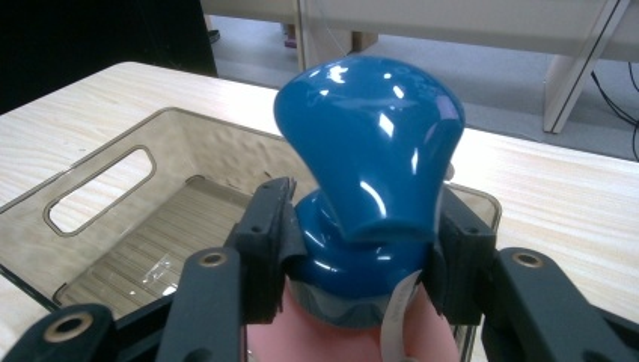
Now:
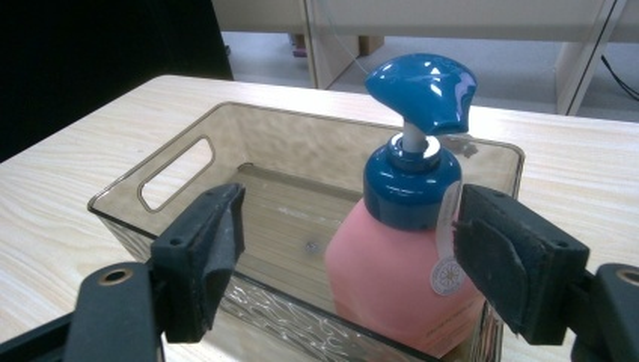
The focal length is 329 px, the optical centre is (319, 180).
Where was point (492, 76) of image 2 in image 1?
[482, 82]
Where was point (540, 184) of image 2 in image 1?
[519, 227]
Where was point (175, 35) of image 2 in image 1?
[157, 16]
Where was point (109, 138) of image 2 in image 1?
[50, 131]
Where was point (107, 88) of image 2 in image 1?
[78, 67]
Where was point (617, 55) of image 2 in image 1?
[606, 71]
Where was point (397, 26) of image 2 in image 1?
[390, 24]
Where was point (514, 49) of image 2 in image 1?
[507, 56]
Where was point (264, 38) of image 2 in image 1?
[256, 25]
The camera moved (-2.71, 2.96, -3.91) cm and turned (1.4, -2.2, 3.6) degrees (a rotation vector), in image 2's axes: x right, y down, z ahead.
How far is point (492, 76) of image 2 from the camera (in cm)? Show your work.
Same point in image 1: (482, 82)
Lens distortion: small
Without the rotation = (482, 82) rotated by (-1.4, 2.2, -3.6) degrees = (490, 78)
Disparity in x = 490 - 492 = -2 px, too small to triangulate
Depth: about 181.8 cm
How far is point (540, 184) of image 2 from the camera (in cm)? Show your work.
Same point in image 1: (519, 227)
Lens distortion: small
Without the rotation = (519, 227) rotated by (-1.4, 2.2, -3.6) degrees = (540, 223)
Disparity in y = 223 - 184 = 39 px
Pixels from centre = 223 - 180 = 43 px
Depth = (focal length * move down - pixels from centre * move ahead) / disparity = (329 * 2.96 - 43 * (-3.91)) / 39 = (973.84 - (-168.13)) / 39 = 1141.97 / 39 = 29.3 cm
